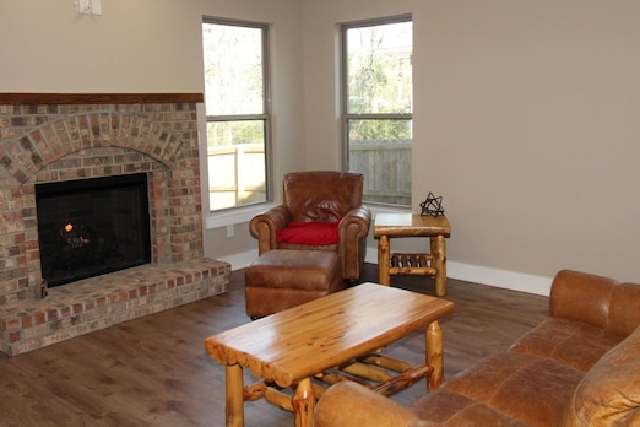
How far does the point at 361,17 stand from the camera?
5623 millimetres

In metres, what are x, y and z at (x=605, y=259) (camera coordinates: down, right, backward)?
(0.33, 2.06, -4.58)

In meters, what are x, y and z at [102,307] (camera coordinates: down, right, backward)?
(0.64, -1.48, -4.20)

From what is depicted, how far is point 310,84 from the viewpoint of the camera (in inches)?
241

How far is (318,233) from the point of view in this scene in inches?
195

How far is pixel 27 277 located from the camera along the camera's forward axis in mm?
4154

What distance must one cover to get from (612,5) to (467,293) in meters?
2.30

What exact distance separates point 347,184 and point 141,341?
226cm

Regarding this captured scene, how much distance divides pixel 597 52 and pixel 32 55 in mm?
3896

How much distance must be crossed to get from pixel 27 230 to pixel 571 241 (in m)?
3.89

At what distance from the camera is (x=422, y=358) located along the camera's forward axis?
3655 mm

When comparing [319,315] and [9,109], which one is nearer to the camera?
[319,315]

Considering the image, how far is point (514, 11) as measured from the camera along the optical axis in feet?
15.5

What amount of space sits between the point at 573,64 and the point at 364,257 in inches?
93.1

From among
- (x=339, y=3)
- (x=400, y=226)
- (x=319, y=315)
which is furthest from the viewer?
(x=339, y=3)

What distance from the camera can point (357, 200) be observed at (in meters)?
5.37

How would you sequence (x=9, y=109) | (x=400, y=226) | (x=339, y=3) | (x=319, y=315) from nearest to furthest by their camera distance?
(x=319, y=315) → (x=9, y=109) → (x=400, y=226) → (x=339, y=3)

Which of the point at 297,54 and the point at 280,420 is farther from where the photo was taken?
the point at 297,54

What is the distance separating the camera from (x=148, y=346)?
3896 millimetres

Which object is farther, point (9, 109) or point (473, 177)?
point (473, 177)

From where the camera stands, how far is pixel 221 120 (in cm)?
554

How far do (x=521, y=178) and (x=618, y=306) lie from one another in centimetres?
224

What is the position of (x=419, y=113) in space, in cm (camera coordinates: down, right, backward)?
(-86, 86, -537)
